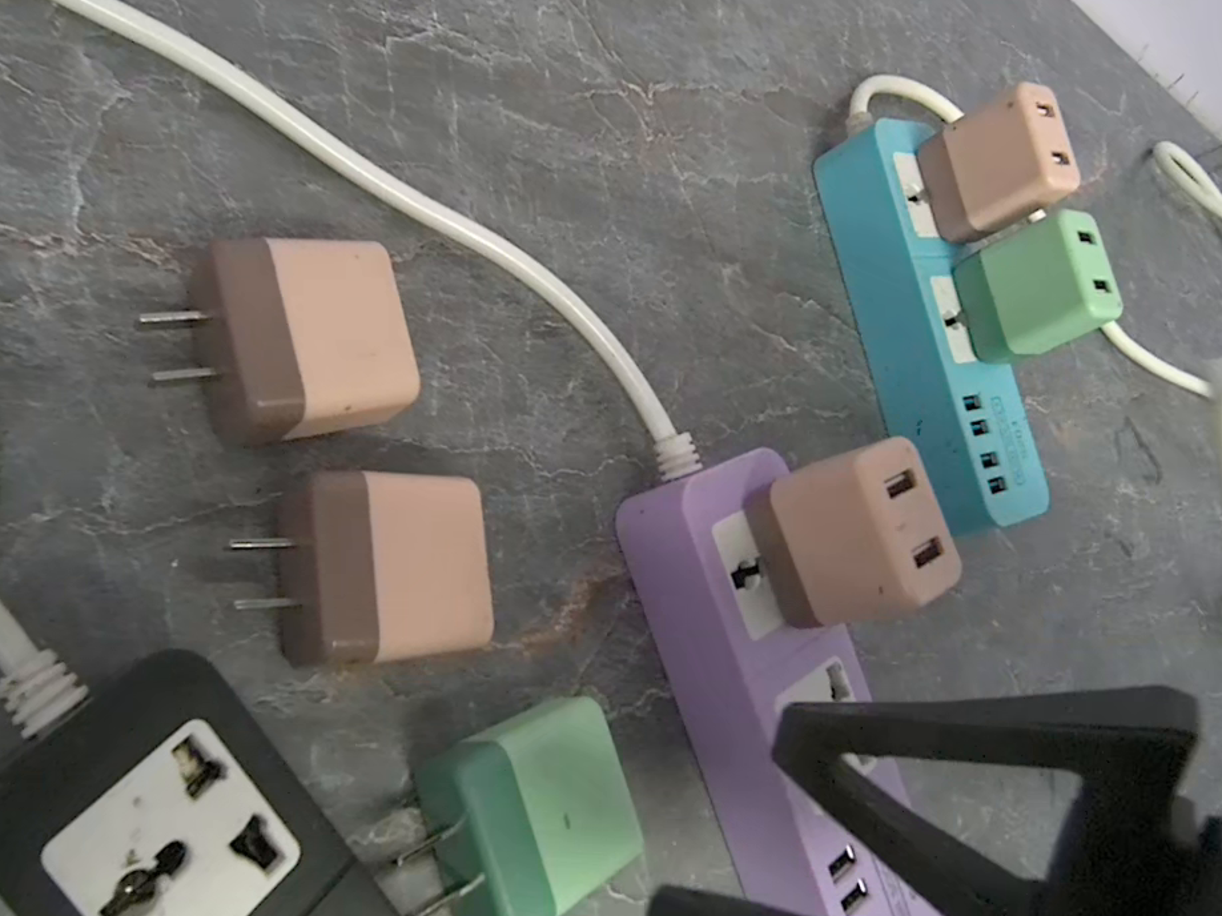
Operator: From the green plug at (x=521, y=795) to the blue power strip at (x=947, y=396): what is the 3D move in camera-relative left/right, up/down and forward/back?
A. right: 162 mm / down: 100 mm / forward: 134 mm
B. left: 162 mm / up: 100 mm / forward: 134 mm
C. right: 162 mm / up: 100 mm / forward: 134 mm
D. left: 162 mm / down: 100 mm / forward: 134 mm
Robot: C
Operator: Relative to the photo, should the purple power strip at (x=743, y=662) be pushed down or up so it arrives at the blue power strip at (x=947, y=396)?
A. down
B. up
Robot: B
Operator: Pretend the robot grabs the purple power strip at (x=743, y=662) and brings it to the blue power strip at (x=947, y=396). Does the gripper carry it left or right in the frame?
A. right
B. left
Robot: A
Operator: Do you think the green plug is narrow enough for the gripper fingers if they open to 30 mm?
A. Yes
B. No
Robot: B
